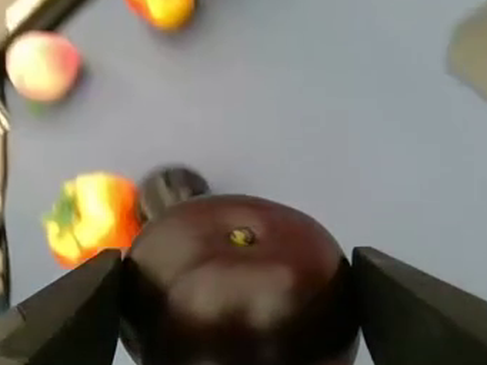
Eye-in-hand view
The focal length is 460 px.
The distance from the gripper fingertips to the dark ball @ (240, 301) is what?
2.0cm
